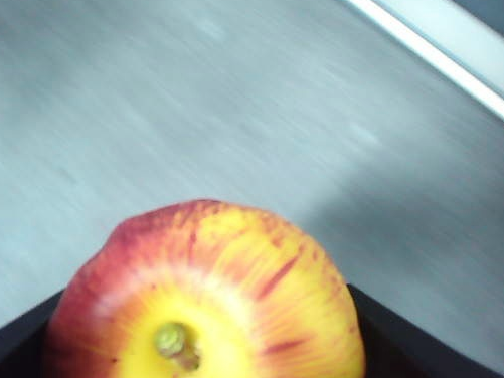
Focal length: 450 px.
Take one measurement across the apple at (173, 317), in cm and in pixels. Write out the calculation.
Physical size ≈ 6.2 cm
Edge pixels: (52, 317), (356, 317)
Size in pixels = 356 − 52 = 304 px
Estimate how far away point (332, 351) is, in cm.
8.0
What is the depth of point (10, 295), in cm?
28.3
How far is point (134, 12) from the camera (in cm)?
31.0
